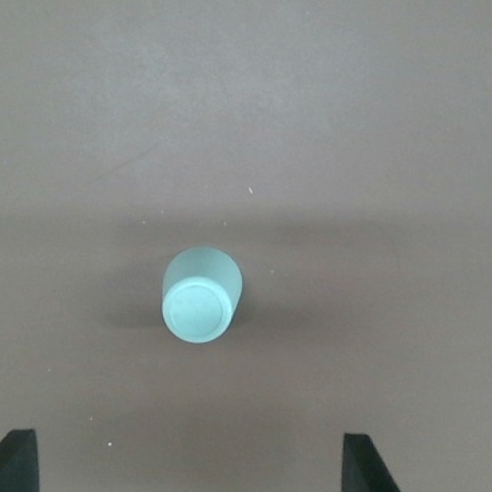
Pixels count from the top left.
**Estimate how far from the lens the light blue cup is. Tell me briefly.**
Around 41.6 centimetres.

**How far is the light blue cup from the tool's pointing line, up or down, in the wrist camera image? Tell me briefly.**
Just 1.0 centimetres up.

